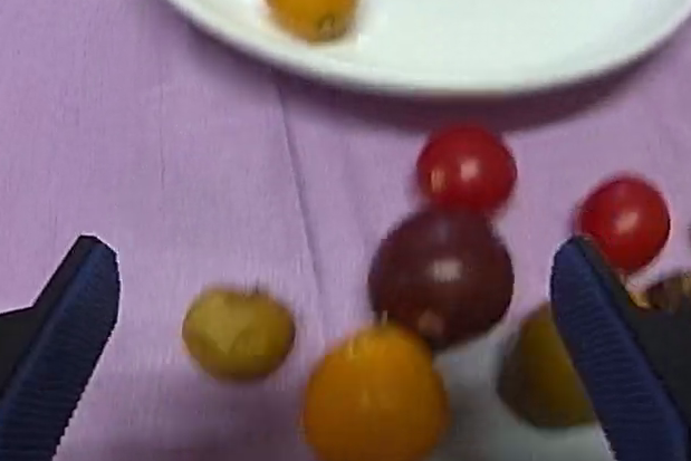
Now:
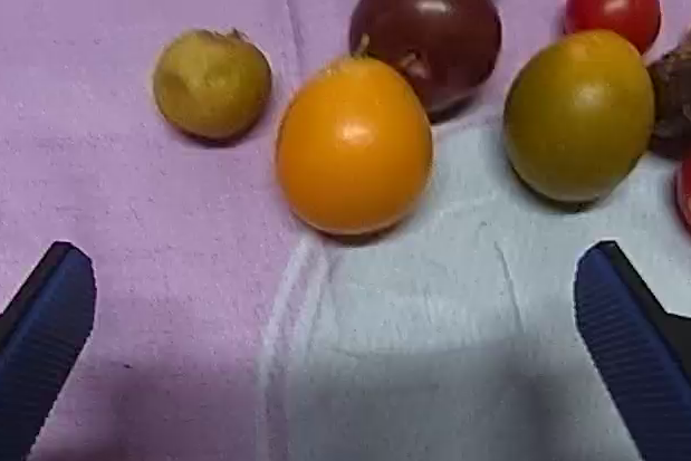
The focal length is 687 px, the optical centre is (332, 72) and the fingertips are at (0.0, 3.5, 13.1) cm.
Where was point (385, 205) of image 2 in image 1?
[404, 459]
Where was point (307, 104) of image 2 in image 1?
[330, 374]
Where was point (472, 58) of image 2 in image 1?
[486, 309]
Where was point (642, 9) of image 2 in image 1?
[652, 224]
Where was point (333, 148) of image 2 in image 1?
[356, 414]
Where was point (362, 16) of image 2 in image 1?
[379, 275]
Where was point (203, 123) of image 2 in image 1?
[232, 369]
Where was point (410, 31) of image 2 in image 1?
[426, 297]
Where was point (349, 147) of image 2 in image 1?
[371, 414]
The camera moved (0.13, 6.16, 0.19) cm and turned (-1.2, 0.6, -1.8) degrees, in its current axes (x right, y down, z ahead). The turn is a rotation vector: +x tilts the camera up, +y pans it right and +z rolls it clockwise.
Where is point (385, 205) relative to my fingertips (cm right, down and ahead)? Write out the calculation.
Same point in image 1: (404, 459)
Lens distortion: too large to triangulate
Depth ~ 14.4 cm
Right of the camera = (x - centre x) * depth / focal length = (385 - 332) * 14.4 / 687 = 1.1 cm
Down from the camera = (y - centre y) * depth / focal length = (205 - 72) * 14.4 / 687 = 2.8 cm
From the fingertips = (right, down, depth) - fingertips = (1.1, 2.8, 14.4) - (0.0, 3.5, 13.1) = (1.1, -0.7, 1.3) cm
Is that point where the fingertips would close? maybe
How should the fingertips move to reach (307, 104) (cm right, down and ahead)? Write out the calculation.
Same point in image 1: (330, 374)
Lens distortion: too large to triangulate
Depth ~ 14.6 cm
Right of the camera = (x - centre x) * depth / focal length = (307 - 332) * 14.6 / 687 = -0.5 cm
Down from the camera = (y - centre y) * depth / focal length = (104 - 72) * 14.6 / 687 = 0.7 cm
From the fingertips = (right, down, depth) - fingertips = (-0.5, 0.7, 14.6) - (0.0, 3.5, 13.1) = (-0.5, -2.8, 1.5) cm
Is that point where the fingertips would close? no
